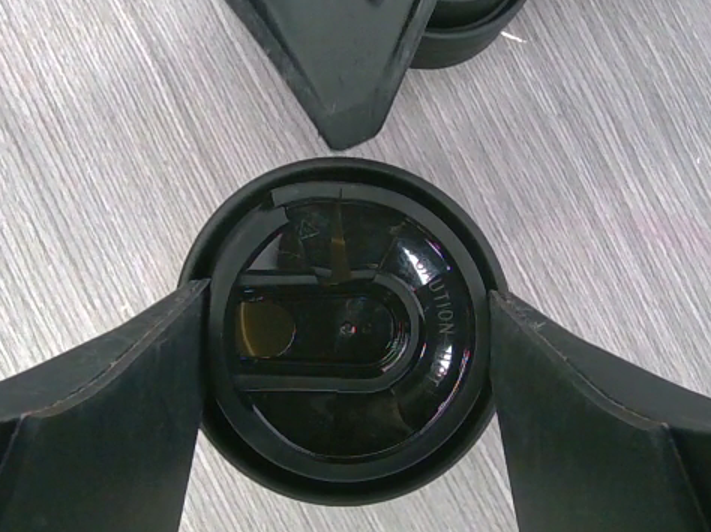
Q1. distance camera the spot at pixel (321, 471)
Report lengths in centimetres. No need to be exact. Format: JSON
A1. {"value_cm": 14}

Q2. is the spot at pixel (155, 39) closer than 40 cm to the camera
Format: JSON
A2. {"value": true}

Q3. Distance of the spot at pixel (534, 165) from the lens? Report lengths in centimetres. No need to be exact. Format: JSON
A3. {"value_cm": 26}

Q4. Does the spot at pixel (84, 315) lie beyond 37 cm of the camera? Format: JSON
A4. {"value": false}

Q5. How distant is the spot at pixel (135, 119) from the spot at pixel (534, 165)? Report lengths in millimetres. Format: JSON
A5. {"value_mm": 173}

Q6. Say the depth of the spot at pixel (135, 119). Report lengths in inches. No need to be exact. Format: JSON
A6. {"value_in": 9}

